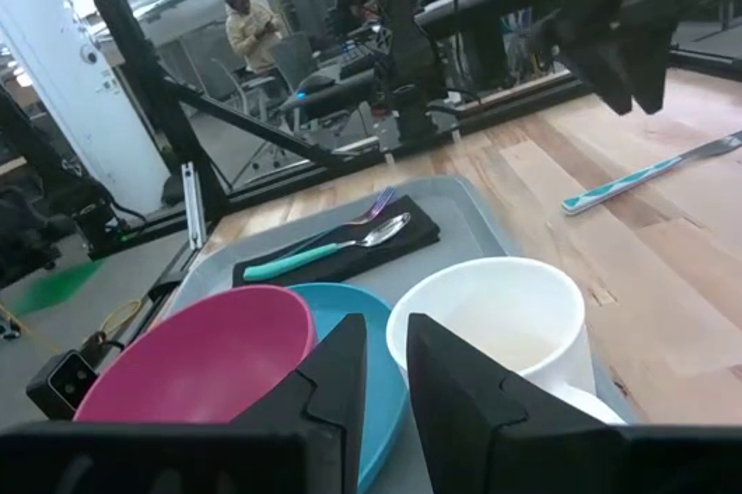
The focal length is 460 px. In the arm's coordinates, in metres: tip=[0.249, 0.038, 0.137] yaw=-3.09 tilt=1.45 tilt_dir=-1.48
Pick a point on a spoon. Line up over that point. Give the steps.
Spoon: pixel (266, 270)
Where the gripper would land: below the picture
Error right in the picture ~ -0.147 m
Error up in the picture ~ 0.346 m
Picture right, in the arm's axes = (cos(yaw), sin(yaw)) = (cos(-3.09), sin(-3.09)) = (-0.999, -0.052)
Picture up, in the arm's axes = (-sin(yaw), cos(yaw)) = (0.052, -0.999)
Move = error right * picture right + error up * picture up = -0.147 * (-0.999, -0.052) + 0.346 * (0.052, -0.999) = (0.165, -0.338) m
Target = tip + move = (0.249, 0.038) + (0.165, -0.338) = (0.414, -0.300) m
Length of the move = sqrt(0.165**2 + (-0.338)**2) = 0.376 m
Lined up before the move (within 0.02 m)? 0.376 >= 0.02, so no
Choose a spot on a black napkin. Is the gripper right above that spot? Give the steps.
Black napkin: pixel (354, 260)
Where the gripper would land: below the picture
Error right in the picture ~ -0.048 m
Error up in the picture ~ 0.322 m
Picture right, in the arm's axes = (cos(yaw), sin(yaw)) = (cos(-3.09), sin(-3.09)) = (-0.999, -0.052)
Picture up, in the arm's axes = (-sin(yaw), cos(yaw)) = (0.052, -0.999)
Move = error right * picture right + error up * picture up = -0.048 * (-0.999, -0.052) + 0.322 * (0.052, -0.999) = (0.065, -0.319) m
Target = tip + move = (0.249, 0.038) + (0.065, -0.319) = (0.314, -0.281) m
Length of the move = sqrt(0.065**2 + (-0.319)**2) = 0.326 m
Lined up (within 0.02 m)? 0.326 >= 0.02, so no
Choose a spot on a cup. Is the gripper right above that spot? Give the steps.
Cup: pixel (503, 300)
Where the gripper would land: below the picture
Error right in the picture ~ 0.050 m
Error up in the picture ~ 0.112 m
Picture right, in the arm's axes = (cos(yaw), sin(yaw)) = (cos(-3.09), sin(-3.09)) = (-0.999, -0.052)
Picture up, in the arm's axes = (-sin(yaw), cos(yaw)) = (0.052, -0.999)
Move = error right * picture right + error up * picture up = 0.050 * (-0.999, -0.052) + 0.112 * (0.052, -0.999) = (-0.044, -0.114) m
Target = tip + move = (0.249, 0.038) + (-0.044, -0.114) = (0.205, -0.076) m
Length of the move = sqrt((-0.044)**2 + (-0.114)**2) = 0.122 m
Lined up (within 0.02 m)? 0.122 >= 0.02, so no
